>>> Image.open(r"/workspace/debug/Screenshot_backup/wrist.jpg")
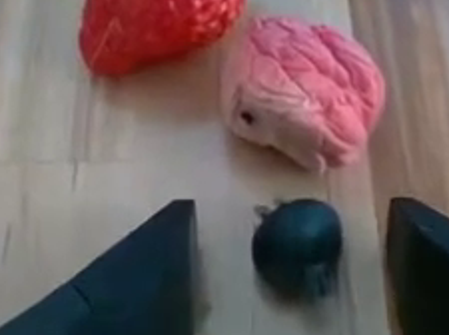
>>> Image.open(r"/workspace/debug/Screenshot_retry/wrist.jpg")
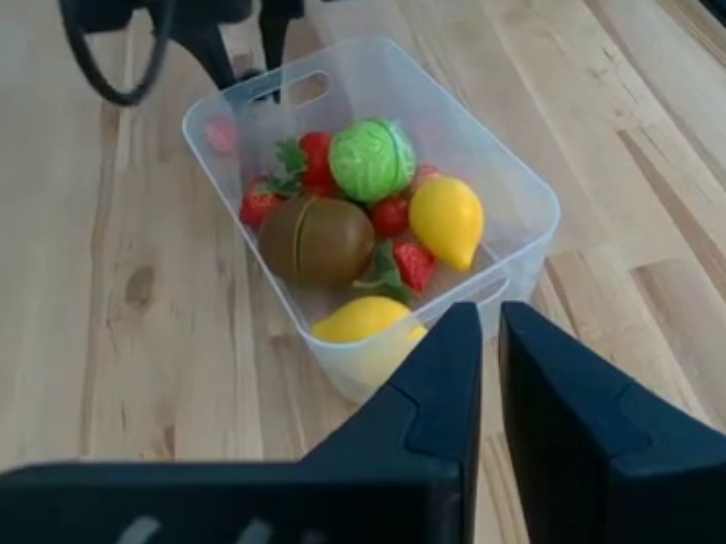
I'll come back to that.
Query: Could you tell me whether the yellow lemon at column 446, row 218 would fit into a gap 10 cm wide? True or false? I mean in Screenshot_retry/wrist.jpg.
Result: true
